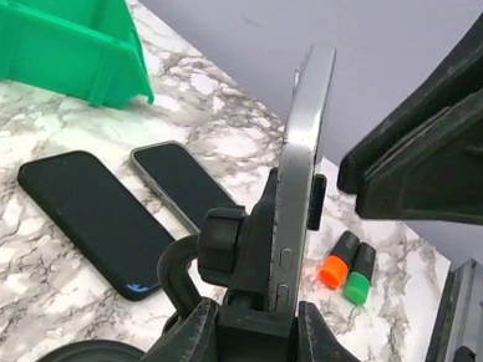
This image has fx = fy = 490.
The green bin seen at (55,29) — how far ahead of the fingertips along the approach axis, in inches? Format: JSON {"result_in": 14.1}
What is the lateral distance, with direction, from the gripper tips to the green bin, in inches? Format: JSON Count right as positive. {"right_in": -7.8}
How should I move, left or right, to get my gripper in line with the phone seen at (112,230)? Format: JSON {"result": "left"}
